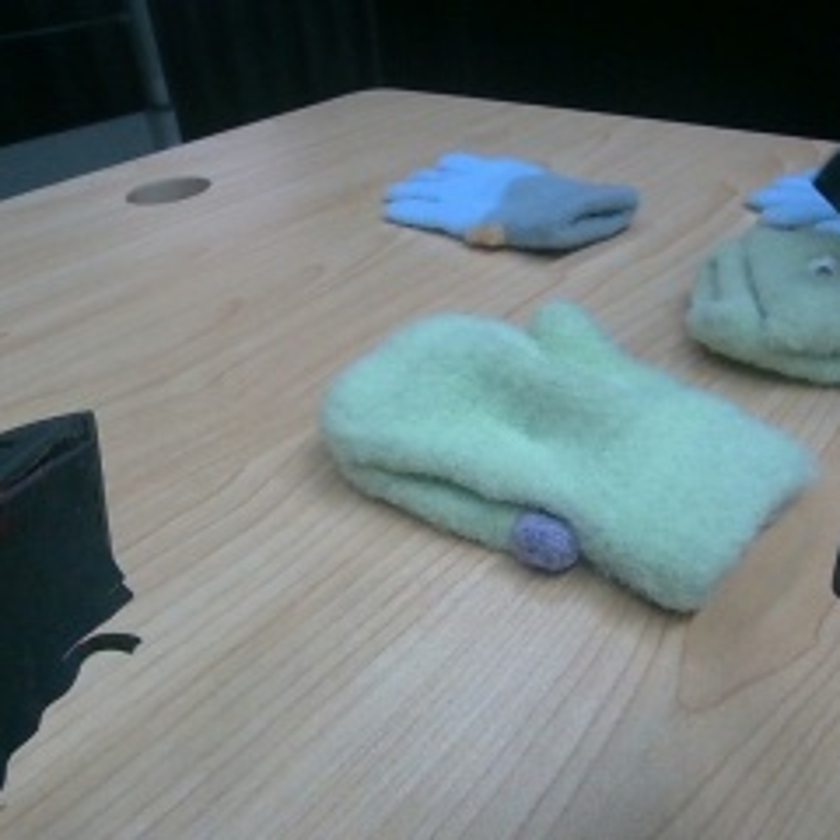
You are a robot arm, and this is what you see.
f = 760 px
Figure out the length of the plain mitten at (561, 456). Round it. Reply in plain English. Answer: Measured end to end, the plain mitten at (561, 456) is approximately 11 cm.
